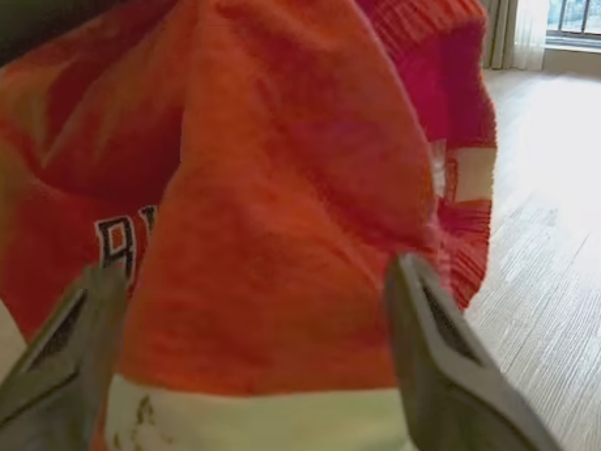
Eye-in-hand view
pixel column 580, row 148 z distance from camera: 2.169 m
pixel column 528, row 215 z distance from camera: 1.641 m
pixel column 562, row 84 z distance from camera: 3.114 m
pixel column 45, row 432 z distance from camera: 0.079 m
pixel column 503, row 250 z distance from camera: 1.452 m
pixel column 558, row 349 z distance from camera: 1.114 m
